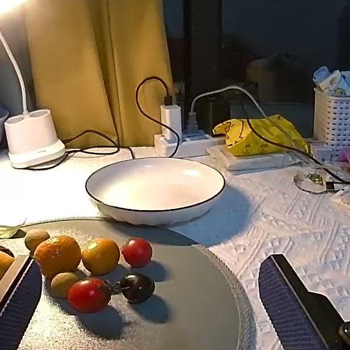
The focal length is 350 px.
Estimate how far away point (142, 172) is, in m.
0.512
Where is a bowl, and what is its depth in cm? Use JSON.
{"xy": [155, 191], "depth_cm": 47.1}
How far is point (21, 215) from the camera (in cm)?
42.5
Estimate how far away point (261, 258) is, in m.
0.328
